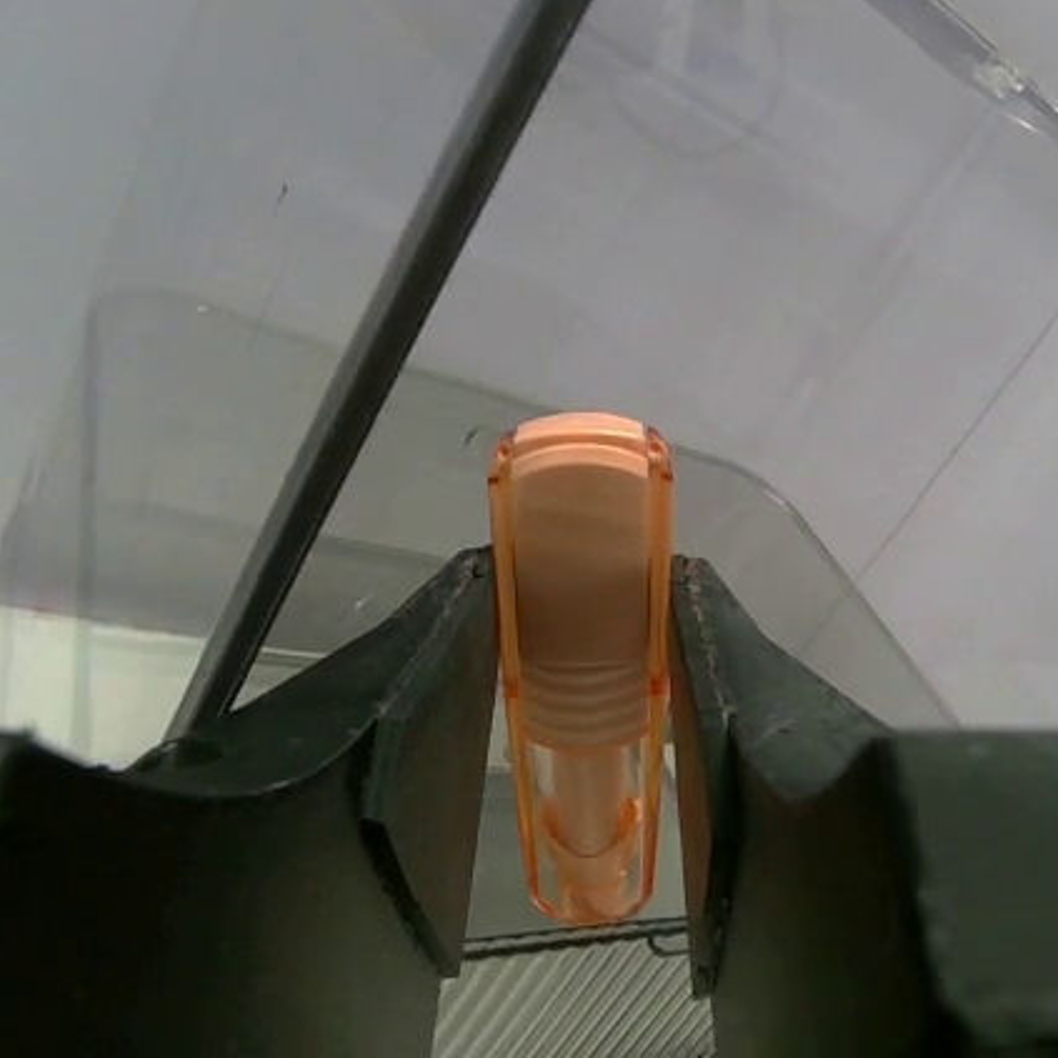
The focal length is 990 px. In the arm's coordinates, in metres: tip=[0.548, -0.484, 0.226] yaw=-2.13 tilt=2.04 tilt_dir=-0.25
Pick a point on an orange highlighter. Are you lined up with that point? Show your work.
Orange highlighter: pixel (579, 481)
Going straight down, the gripper lands at: (584, 577)
Offset right in the image ≈ -0.008 m
Offset up in the image ≈ -0.005 m, after correcting for the viewing angle (in raw pixels, the point is above the landing spot)
Image right, in the arm's axes = (cos(yaw), sin(yaw)) = (cos(-2.13), sin(-2.13)) = (-0.531, -0.848)
Image up, in the arm's axes = (-sin(yaw), cos(yaw)) = (0.848, -0.531)
Move = offset right · image right + offset up · image up = -0.008 · (-0.531, -0.848) + (-0.005) · (0.848, -0.531) = (0.000, 0.009) m
New position = tip + move = (0.548, -0.484) + (0.000, 0.009) = (0.548, -0.475) m
Distance to move = √(0.000² + 0.009²) = 0.009 m
Lined up (within 0.02 m)? 0.009 < 0.02, so yes
